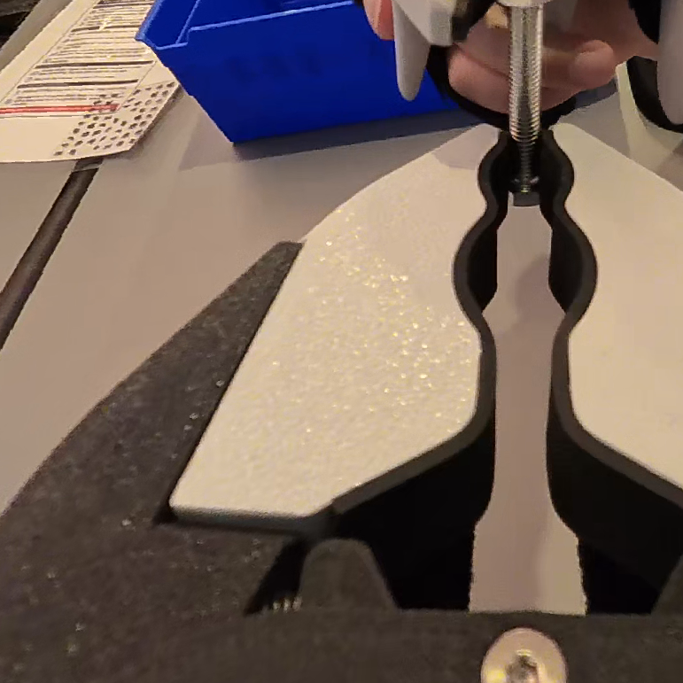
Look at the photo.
<question>How far into the scene is the surface at (630, 66), counting from the camera?</question>
<answer>~0.425 m</answer>
<question>How far off is the surface at (415, 182) from the surface at (231, 545)?</question>
<answer>~0.057 m</answer>
<question>What is the true 3D distance from the surface at (518, 512) to the surface at (419, 73)?</question>
<answer>~0.227 m</answer>
<question>Distance between the surface at (313, 547) and the surface at (630, 66) please</question>
<answer>~0.450 m</answer>
